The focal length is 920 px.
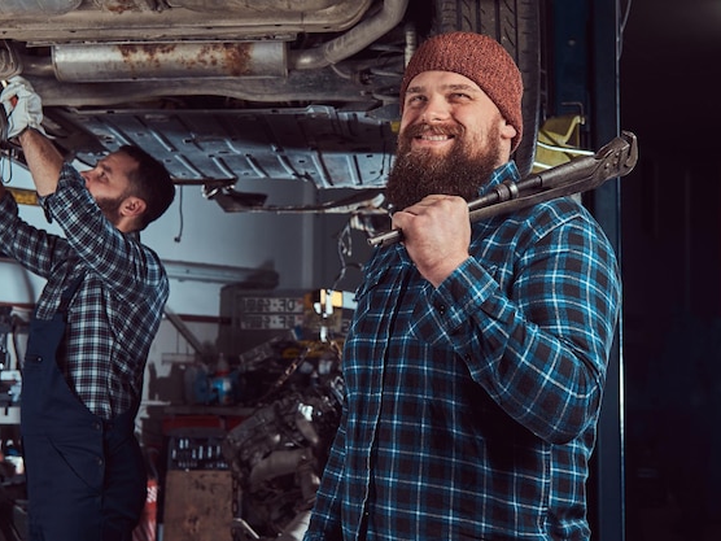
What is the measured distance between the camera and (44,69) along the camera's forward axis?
2.43 meters

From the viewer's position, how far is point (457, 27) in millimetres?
2083

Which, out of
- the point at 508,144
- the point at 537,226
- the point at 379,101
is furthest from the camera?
the point at 379,101

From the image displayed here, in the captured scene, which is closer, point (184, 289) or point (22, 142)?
point (22, 142)

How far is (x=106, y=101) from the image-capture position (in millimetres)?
2564

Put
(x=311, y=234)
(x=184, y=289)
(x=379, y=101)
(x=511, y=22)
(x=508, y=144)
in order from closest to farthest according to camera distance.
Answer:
(x=508, y=144)
(x=511, y=22)
(x=379, y=101)
(x=184, y=289)
(x=311, y=234)

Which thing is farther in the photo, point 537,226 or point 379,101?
point 379,101

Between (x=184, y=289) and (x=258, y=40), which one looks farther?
(x=184, y=289)

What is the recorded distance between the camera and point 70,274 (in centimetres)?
269

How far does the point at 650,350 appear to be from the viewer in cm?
580

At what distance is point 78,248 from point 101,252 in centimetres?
6

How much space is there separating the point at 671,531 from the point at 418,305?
4.90m

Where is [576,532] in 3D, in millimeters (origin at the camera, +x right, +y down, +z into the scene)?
(291, 354, 1250)

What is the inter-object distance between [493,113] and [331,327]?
5665 mm

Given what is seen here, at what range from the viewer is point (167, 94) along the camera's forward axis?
2.52 m

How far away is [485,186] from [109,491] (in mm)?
1591

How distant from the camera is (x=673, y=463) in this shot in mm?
5669

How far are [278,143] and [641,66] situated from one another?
11.6 ft

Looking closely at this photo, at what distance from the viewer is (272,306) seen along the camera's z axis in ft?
28.5

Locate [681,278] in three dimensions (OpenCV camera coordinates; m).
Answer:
(2.09, 0.05, 6.03)

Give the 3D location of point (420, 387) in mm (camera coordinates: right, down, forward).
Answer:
(85, 164, 1298)

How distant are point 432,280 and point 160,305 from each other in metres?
1.77

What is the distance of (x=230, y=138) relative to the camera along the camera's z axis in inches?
115
